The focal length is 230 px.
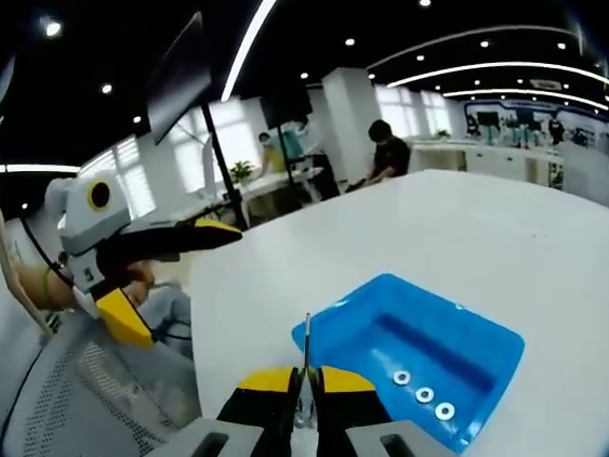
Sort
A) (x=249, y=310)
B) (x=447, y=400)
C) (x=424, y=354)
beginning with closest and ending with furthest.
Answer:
1. (x=447, y=400)
2. (x=424, y=354)
3. (x=249, y=310)

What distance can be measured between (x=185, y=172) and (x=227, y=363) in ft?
13.786

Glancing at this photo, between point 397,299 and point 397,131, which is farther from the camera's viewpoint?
point 397,131

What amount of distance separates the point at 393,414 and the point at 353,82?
172.09 inches

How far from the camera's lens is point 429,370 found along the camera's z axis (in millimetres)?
151

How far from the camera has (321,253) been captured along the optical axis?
0.438 m

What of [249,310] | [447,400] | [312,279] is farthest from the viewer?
[312,279]

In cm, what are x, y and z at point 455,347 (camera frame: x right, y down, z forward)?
(13.8, 10.2, 15.1)

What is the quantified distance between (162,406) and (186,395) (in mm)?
38

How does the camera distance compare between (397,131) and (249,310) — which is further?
(397,131)

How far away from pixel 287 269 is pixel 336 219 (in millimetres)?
254

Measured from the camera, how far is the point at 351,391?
7.0 cm

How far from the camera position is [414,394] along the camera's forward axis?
0.443 ft

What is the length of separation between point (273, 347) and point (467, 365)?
211 millimetres

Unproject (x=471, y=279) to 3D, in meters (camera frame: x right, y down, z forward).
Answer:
(0.230, 0.063, 0.247)

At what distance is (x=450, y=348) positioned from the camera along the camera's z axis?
15.6cm

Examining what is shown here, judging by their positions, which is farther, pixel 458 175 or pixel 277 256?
pixel 458 175

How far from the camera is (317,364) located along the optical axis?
0.631ft

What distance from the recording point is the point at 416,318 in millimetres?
193

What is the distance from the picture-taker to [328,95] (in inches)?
152.90

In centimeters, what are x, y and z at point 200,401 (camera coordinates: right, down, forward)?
(-11.3, 18.0, 17.3)

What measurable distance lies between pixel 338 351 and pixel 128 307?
0.632ft

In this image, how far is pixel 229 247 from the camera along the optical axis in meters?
0.624
